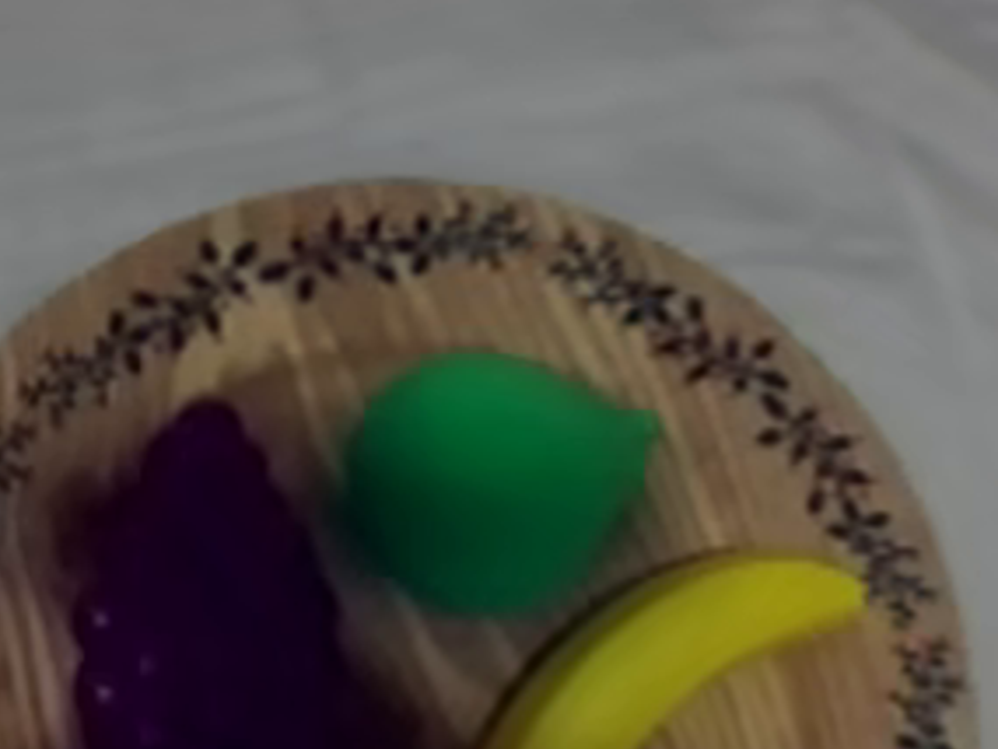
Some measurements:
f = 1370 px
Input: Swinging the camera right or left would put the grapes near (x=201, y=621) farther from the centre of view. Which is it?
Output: right
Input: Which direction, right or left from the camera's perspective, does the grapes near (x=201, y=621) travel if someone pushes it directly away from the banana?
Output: left
